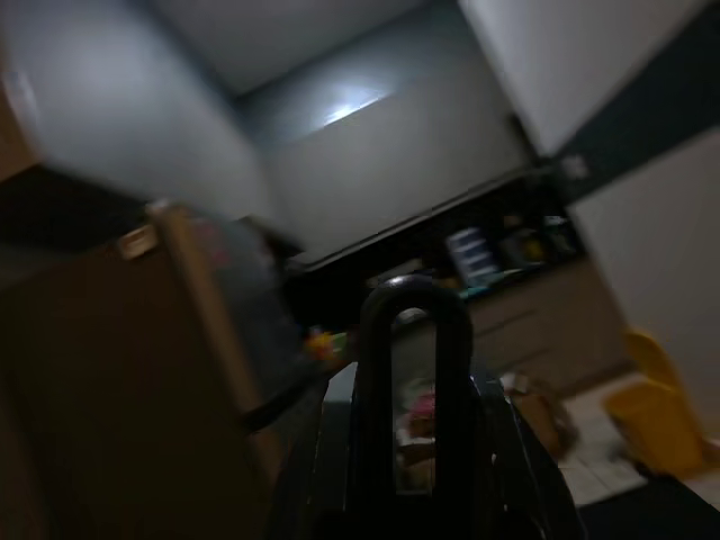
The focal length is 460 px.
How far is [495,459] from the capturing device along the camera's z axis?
0.237 feet

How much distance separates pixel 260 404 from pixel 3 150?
771mm

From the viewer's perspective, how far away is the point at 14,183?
0.977 meters

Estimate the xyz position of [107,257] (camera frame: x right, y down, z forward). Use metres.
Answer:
(-0.550, -0.022, 0.974)

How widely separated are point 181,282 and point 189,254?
0.210ft

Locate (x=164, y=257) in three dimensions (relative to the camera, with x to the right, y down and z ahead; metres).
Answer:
(-0.416, -0.021, 0.954)

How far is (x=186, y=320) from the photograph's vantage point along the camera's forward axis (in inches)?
36.49

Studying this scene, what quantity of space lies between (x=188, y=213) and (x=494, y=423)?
3.411 feet

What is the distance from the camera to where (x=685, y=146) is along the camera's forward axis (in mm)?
987

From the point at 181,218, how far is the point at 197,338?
264mm

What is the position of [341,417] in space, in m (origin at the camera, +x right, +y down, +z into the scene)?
(-0.004, 0.027, 0.080)

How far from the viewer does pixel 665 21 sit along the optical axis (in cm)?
90.4

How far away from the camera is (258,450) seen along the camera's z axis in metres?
0.868

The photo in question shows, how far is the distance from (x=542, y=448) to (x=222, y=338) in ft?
3.009

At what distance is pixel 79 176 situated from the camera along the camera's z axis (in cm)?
106.9

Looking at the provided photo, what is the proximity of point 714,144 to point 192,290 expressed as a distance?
111.2 centimetres

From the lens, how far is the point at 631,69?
1045mm

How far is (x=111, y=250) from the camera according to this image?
974 mm
